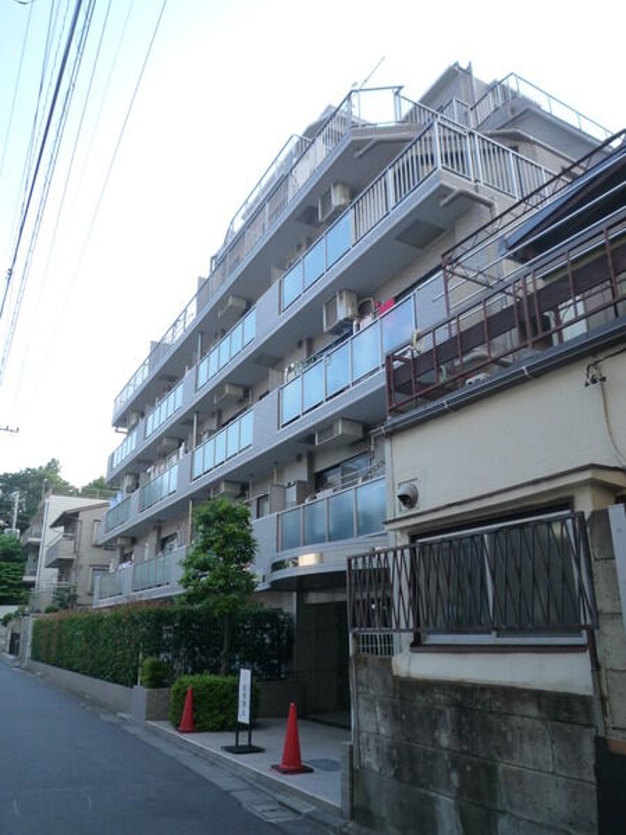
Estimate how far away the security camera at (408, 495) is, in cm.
525.1
